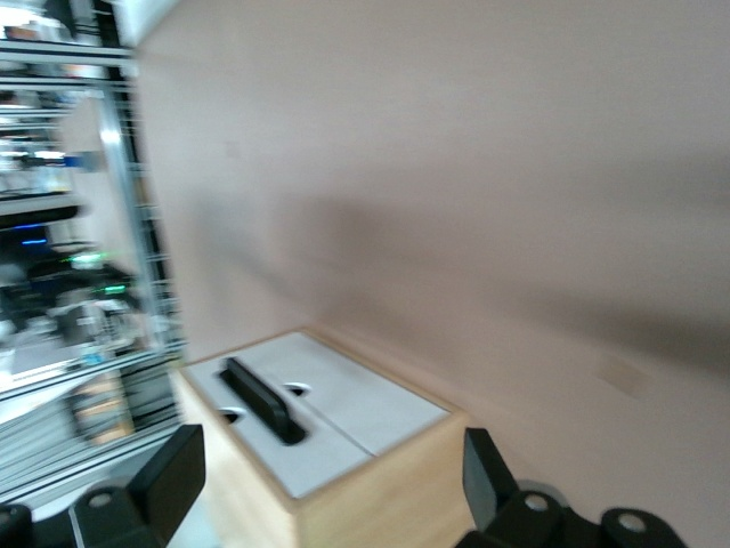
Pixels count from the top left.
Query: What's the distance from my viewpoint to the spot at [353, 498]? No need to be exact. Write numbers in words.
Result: Three hundred seventy-seven millimetres.
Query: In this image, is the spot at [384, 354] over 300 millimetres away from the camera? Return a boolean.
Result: True
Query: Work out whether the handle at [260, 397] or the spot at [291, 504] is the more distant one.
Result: The handle at [260, 397].
